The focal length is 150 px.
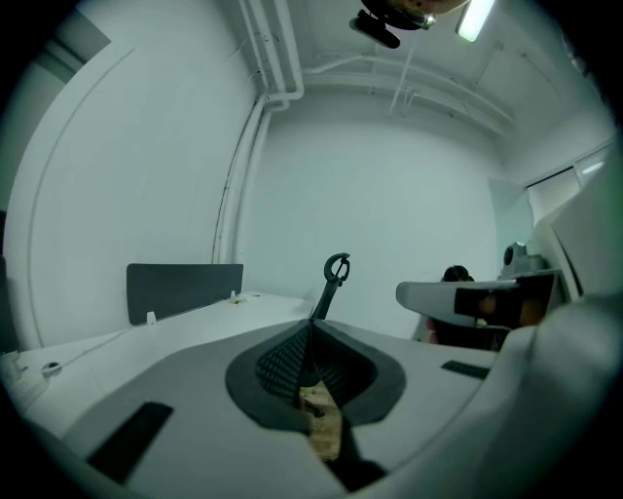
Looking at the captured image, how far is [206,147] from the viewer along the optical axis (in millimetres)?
706

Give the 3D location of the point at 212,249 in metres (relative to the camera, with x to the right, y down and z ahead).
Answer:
(-0.681, 0.002, 0.917)

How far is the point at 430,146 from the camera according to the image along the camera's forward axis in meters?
1.25

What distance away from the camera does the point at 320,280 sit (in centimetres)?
123.1

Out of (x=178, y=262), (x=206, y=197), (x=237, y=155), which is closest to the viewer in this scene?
(x=178, y=262)

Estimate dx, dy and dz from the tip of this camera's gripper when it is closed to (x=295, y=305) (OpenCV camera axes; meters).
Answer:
(-0.118, 0.351, 0.913)

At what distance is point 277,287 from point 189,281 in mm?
738

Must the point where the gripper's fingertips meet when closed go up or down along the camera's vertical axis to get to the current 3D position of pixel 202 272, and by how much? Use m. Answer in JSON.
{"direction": "down", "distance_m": 0.069}

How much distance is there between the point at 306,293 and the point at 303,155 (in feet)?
4.38

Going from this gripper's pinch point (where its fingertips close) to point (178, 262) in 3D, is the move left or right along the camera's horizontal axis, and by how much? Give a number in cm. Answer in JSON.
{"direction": "left", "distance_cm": 72.4}

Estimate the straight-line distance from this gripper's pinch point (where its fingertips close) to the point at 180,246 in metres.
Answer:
0.90

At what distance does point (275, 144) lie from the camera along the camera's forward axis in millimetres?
1370

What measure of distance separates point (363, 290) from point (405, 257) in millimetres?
494

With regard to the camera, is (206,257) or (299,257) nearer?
(206,257)

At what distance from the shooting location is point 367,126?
4.384 ft

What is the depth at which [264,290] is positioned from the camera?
124.6 centimetres

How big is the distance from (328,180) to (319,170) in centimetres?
14.5

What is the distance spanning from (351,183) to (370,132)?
75.8 cm

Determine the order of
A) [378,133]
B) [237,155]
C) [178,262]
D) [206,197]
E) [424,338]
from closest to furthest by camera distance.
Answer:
[178,262] → [206,197] → [237,155] → [424,338] → [378,133]

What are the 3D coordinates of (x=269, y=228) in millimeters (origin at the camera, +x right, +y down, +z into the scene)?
(-368, -188, 1273)

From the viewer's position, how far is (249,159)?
1.20 metres

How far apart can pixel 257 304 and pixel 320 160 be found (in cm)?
139.1

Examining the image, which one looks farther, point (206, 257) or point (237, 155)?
point (237, 155)

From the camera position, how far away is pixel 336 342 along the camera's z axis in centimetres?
7.8

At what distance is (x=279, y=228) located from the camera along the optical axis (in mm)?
1273

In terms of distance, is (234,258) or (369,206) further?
(369,206)

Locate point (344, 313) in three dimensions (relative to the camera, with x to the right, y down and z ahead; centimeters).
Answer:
(29.0, 55.3, 120.2)
